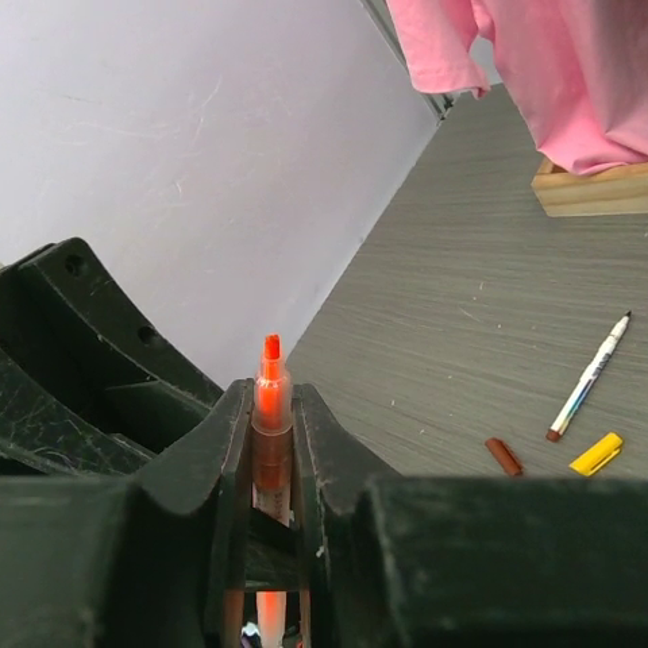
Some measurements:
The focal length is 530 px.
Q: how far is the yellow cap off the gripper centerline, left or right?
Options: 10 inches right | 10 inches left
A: 10 inches right
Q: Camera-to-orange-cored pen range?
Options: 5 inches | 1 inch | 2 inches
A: 5 inches
